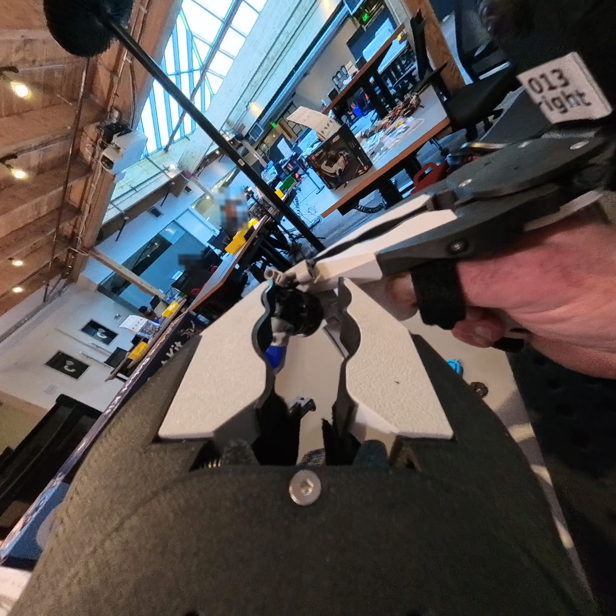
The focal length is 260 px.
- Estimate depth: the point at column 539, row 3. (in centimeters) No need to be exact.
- 9 centimeters
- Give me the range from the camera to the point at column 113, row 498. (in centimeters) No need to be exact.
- 5 centimeters
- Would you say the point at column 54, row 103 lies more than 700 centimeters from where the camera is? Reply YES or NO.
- NO
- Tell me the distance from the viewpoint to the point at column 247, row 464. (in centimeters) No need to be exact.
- 6 centimeters
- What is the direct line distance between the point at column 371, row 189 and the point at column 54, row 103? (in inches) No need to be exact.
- 181 inches
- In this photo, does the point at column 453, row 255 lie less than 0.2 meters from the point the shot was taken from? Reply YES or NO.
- YES
